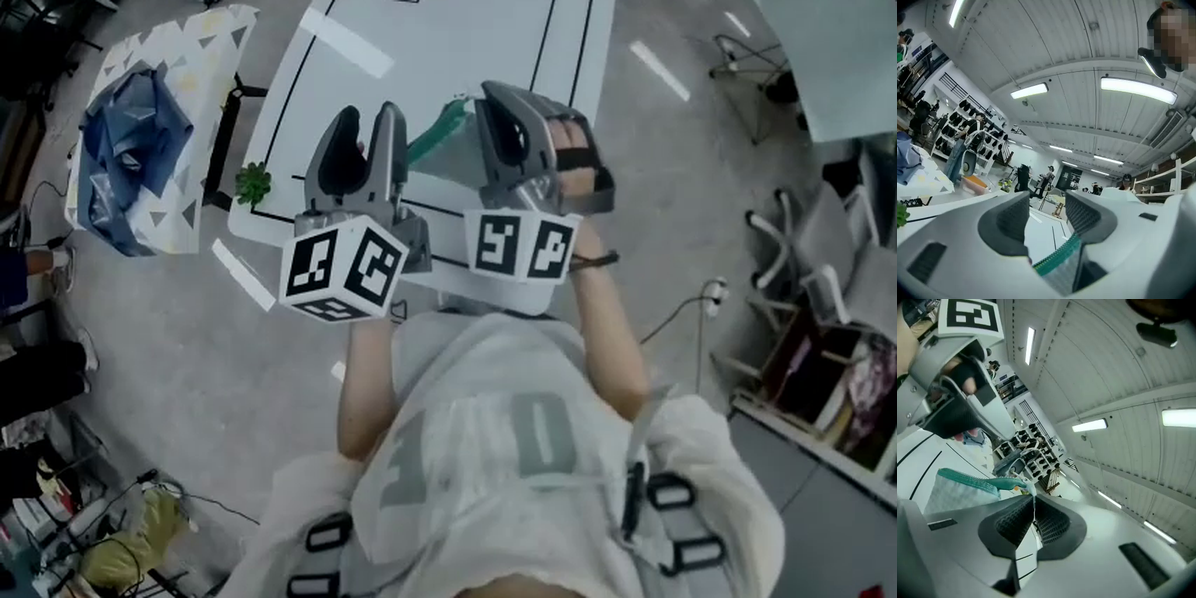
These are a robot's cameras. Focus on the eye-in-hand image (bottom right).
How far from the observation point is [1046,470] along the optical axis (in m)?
3.450

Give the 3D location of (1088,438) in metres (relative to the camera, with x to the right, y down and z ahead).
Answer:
(1.413, -0.327, 2.883)

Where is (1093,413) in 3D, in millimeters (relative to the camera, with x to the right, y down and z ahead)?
(1071, -794, 1842)

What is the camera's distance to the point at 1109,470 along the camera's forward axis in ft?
8.356

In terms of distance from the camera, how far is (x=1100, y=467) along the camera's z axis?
2.879 metres

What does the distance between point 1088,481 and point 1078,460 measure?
1342mm

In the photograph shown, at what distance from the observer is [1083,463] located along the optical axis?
3.803m

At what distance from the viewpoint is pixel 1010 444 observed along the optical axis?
3003 mm

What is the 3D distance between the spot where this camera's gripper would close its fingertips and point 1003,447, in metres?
3.240

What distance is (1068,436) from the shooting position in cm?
391.8

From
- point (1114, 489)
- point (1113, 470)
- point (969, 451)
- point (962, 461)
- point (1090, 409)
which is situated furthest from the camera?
point (1114, 489)

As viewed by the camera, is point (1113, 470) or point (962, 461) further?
point (1113, 470)

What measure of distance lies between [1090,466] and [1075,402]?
250.9cm

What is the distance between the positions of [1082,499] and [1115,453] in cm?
343.3

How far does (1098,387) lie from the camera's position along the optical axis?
151.5 centimetres

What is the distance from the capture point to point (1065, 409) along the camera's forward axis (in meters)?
2.954

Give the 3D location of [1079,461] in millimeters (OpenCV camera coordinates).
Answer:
(1556, 608, 4051)

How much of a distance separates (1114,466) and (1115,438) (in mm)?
1061

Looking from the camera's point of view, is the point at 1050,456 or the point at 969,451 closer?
the point at 969,451

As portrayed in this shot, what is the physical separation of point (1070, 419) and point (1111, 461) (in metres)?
1.840

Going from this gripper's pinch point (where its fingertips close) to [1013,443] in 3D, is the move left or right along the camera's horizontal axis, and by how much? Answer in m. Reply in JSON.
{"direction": "left", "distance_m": 1.154}

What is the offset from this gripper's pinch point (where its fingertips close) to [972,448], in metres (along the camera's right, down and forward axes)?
(-0.673, -0.065, 0.564)

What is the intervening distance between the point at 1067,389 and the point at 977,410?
9.204ft

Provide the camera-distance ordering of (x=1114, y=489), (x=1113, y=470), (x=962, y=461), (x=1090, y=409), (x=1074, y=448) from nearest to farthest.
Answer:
(x=962, y=461) < (x=1090, y=409) < (x=1113, y=470) < (x=1114, y=489) < (x=1074, y=448)

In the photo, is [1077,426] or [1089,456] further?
[1089,456]

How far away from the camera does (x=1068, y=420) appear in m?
2.853

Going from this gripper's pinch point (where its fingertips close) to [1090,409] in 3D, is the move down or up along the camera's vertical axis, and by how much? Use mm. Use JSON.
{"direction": "up", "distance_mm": 1051}
